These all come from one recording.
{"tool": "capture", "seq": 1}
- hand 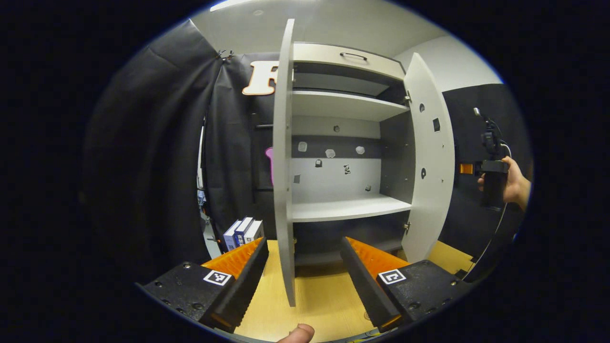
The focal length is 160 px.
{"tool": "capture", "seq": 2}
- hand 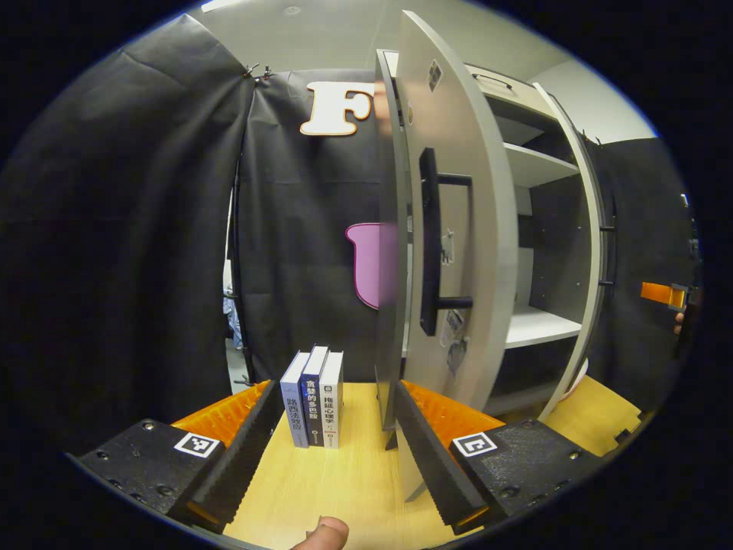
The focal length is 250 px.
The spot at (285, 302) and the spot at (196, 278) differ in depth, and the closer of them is the spot at (196, 278).
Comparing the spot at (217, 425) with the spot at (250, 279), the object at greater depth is the spot at (250, 279).
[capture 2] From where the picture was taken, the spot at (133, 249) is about 33 cm away.
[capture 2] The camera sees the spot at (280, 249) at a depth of 67 cm.
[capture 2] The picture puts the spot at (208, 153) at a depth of 48 cm.
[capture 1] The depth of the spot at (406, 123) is 49 cm.
